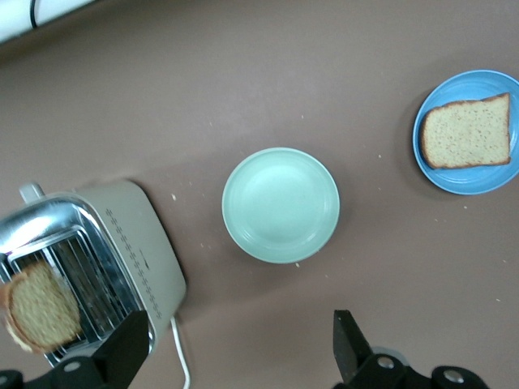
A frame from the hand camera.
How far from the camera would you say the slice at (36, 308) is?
38.1 centimetres.

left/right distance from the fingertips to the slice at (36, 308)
Left by 26.7 centimetres.

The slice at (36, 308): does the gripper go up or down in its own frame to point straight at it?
Down.

